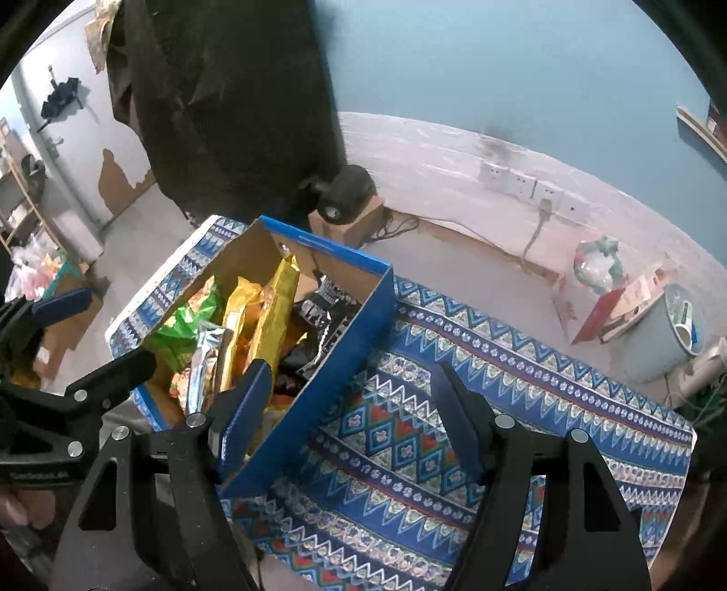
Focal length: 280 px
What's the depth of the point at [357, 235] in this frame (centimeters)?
95.5
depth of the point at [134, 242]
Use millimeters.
1358
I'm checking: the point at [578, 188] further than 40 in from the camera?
no
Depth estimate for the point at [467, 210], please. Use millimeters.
838
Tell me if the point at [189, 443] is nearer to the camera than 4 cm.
no
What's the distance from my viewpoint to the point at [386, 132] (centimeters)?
78.5
